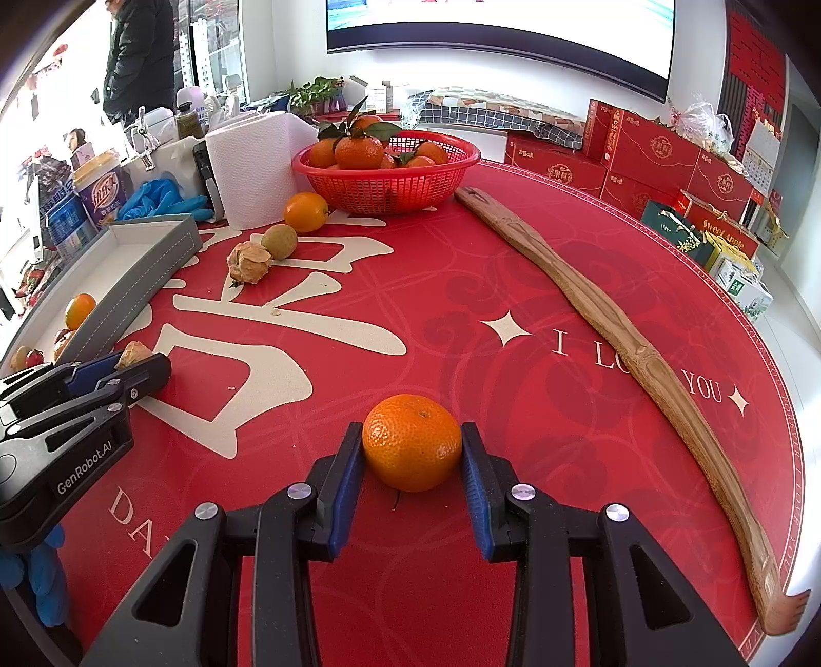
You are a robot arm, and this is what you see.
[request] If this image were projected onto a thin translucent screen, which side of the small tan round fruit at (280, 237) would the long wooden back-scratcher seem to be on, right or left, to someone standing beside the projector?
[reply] right
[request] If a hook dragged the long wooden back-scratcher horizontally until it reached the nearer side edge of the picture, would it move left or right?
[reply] right
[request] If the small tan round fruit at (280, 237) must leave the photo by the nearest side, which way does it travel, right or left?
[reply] left
